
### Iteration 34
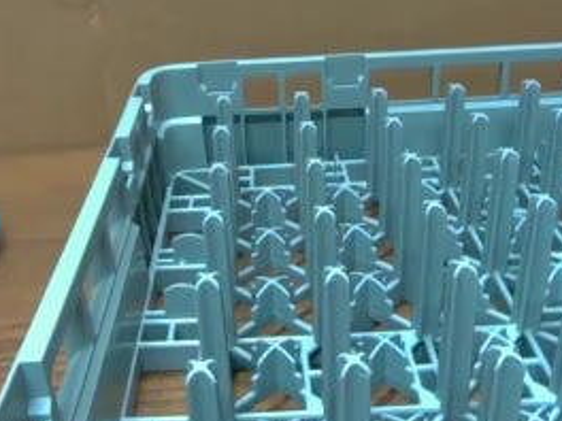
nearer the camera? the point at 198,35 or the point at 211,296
point at 211,296

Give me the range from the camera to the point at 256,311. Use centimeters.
38.6

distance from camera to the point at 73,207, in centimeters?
53.2


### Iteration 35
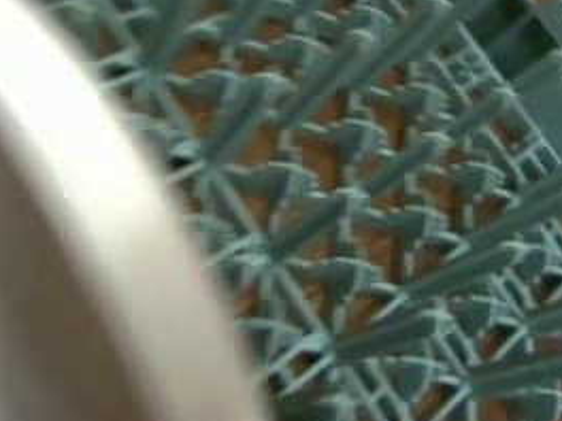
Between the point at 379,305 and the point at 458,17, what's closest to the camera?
point at 379,305

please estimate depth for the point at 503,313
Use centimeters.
36.3

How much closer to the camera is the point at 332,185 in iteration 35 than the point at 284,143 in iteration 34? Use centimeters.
16.5

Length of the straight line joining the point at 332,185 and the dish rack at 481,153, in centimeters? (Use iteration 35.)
10.0

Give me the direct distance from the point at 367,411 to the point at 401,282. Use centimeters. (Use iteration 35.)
6.7

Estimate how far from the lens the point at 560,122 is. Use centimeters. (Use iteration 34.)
44.9

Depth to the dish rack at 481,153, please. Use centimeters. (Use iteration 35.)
39.7

